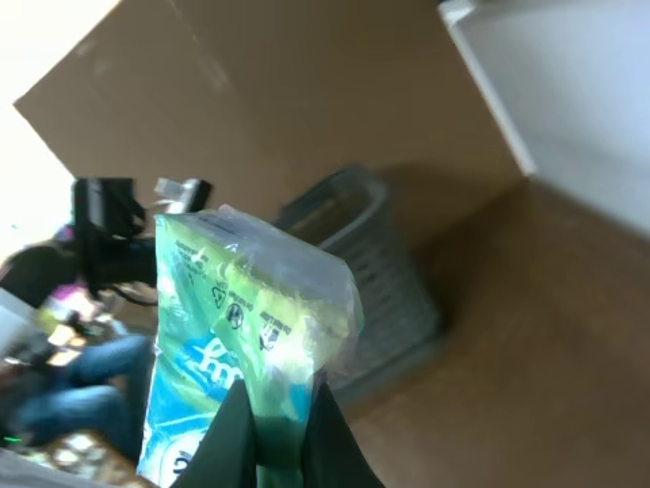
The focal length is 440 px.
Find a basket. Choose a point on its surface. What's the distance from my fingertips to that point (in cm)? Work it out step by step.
Where the fingertips would meet: at (276, 403), depth ≈ 9.5 cm
Basket: at (406, 330), depth ≈ 68.6 cm
Ahead = object depth - fingertip depth = 68.6 - 9.5 = 59.1 cm
Right of the fingertips ≈ 20.2 cm
Down from the fingertips ≈ 10.2 cm
Distance = sqrt(ahead^2 + right^2 + down^2) = sqrt(59.1^2 + 20.2^2 + 10.2^2) = 63.3 cm
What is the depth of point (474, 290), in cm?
75.7
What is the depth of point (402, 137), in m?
0.89
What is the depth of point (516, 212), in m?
0.86
